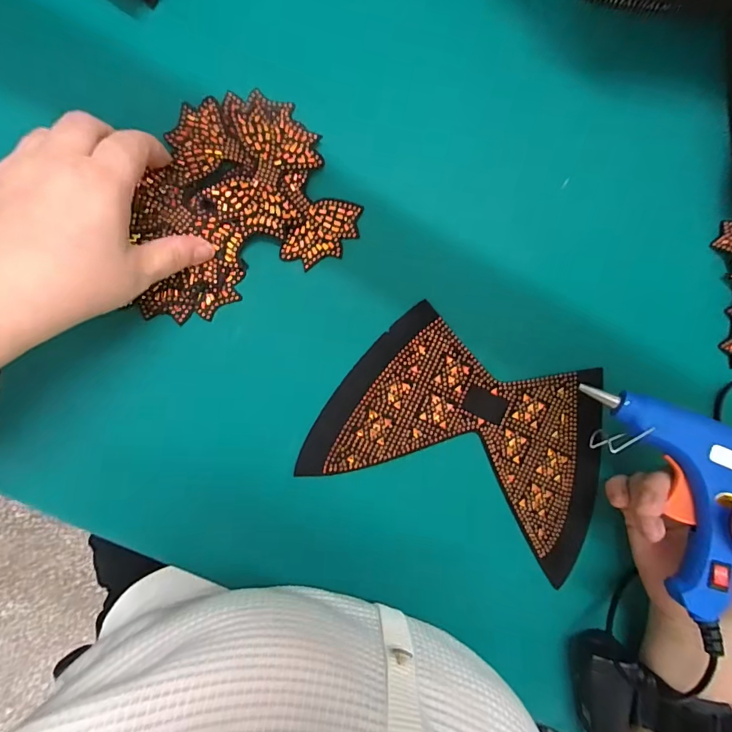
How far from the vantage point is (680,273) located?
324mm

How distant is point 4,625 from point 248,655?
47.44 inches

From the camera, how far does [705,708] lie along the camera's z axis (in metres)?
0.256

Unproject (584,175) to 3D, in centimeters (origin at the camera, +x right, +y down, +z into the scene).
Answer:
(18.2, -15.8, 34.8)

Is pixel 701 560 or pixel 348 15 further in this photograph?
pixel 348 15

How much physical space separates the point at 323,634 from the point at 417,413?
144 millimetres

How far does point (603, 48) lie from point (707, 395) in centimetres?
27.6

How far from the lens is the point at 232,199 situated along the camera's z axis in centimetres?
27.5

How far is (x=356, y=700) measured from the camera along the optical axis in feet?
0.673

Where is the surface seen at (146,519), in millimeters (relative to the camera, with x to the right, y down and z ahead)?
(-149, 106, 296)

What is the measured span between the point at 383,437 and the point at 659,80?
1.100 feet

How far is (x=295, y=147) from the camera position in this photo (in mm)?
282

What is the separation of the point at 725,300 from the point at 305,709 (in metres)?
0.385

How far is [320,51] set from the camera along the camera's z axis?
0.367m

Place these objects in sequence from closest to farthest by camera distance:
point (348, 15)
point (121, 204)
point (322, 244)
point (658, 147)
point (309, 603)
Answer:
point (121, 204)
point (309, 603)
point (322, 244)
point (658, 147)
point (348, 15)

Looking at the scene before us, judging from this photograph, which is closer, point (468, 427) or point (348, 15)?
point (468, 427)

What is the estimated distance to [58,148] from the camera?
0.698 ft

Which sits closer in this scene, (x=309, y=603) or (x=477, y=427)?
(x=309, y=603)

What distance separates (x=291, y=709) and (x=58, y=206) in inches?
10.02

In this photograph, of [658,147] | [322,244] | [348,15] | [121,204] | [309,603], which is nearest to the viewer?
[121,204]

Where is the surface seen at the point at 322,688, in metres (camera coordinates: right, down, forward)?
(-0.021, 0.156, 0.205)

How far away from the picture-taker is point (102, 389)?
288 millimetres

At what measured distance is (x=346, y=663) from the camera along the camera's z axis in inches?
8.58
